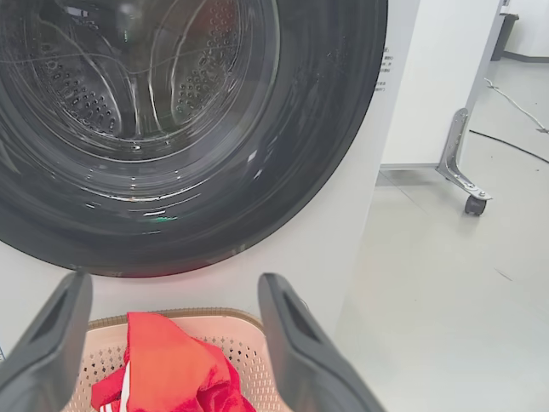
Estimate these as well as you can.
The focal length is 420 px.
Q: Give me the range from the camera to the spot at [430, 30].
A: ~1.095 m
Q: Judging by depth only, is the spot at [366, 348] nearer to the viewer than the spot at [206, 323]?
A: No
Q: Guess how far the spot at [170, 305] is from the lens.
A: ~0.546 m
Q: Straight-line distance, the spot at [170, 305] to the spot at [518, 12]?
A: ~3.398 m
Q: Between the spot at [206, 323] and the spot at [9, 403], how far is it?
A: ~0.501 m
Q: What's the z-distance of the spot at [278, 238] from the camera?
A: ~0.548 m
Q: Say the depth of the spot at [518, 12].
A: ~3.140 m
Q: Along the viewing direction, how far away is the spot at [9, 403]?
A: ~0.059 m
